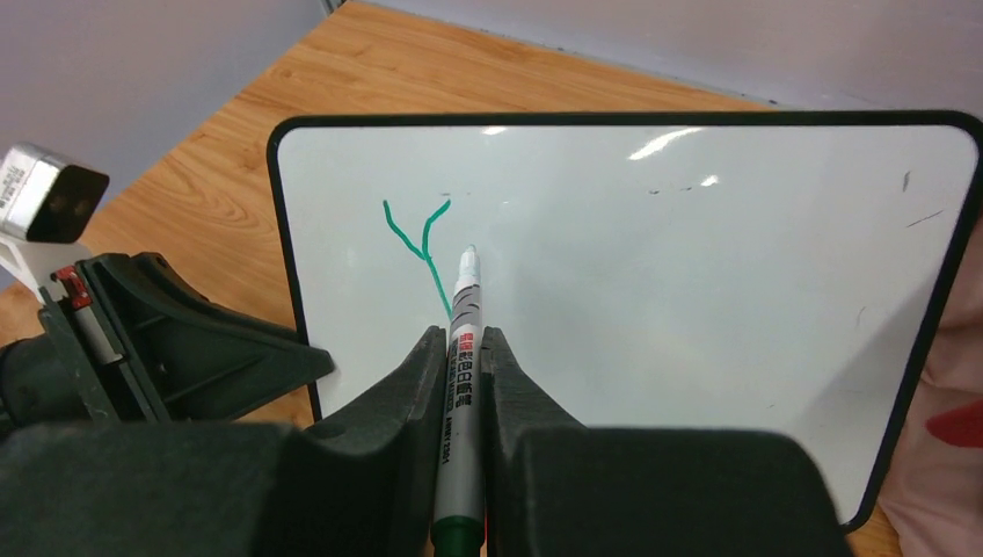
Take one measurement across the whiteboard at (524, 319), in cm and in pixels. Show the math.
Actual size: about 30.0 cm
Opposite edges: (297, 319), (937, 319)
Size in pixels = 937 - 297 = 640 px
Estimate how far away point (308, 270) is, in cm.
26.3
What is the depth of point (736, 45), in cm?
45.9
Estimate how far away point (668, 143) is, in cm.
19.7
